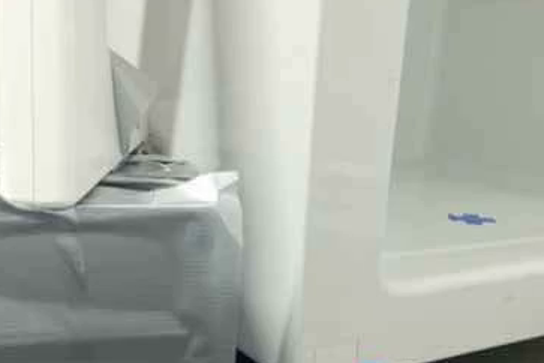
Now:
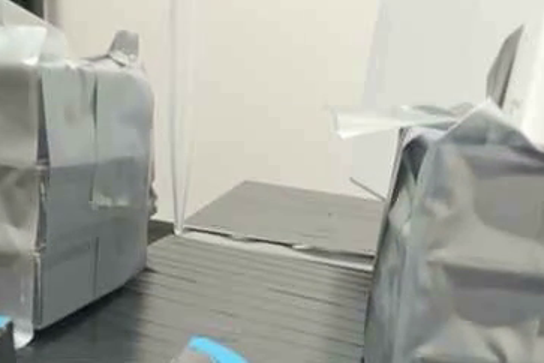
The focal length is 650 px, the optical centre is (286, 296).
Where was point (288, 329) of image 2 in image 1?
out of view
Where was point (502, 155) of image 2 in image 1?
out of view
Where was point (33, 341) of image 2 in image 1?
out of view
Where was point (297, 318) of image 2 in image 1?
out of view
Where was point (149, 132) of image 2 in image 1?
out of view
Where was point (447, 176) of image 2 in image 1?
out of view
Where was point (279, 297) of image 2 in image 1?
out of view
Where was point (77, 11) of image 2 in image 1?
out of view
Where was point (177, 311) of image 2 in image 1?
out of view
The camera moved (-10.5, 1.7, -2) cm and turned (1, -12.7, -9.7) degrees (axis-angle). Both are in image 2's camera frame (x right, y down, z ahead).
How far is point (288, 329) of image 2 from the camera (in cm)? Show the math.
Match in image 1: out of view, so can't triangulate
Estimated depth ≈ 33.9 cm
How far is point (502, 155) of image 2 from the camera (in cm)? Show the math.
Match in image 1: out of view, so can't triangulate
Estimated depth ≈ 21.0 cm
